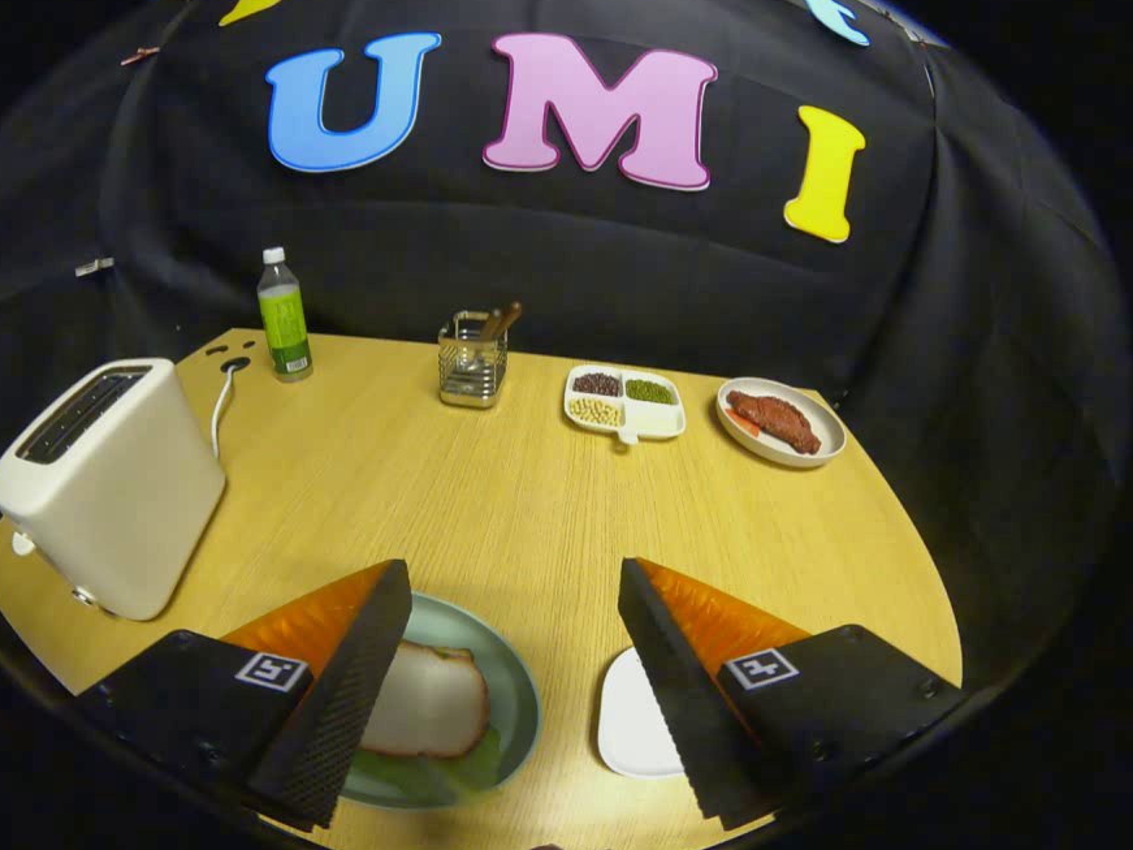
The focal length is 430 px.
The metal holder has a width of 8.6 cm.
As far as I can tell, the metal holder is 50.9 cm from the camera.
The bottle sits 51.2 cm from the camera.
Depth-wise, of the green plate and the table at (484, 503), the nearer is the green plate.
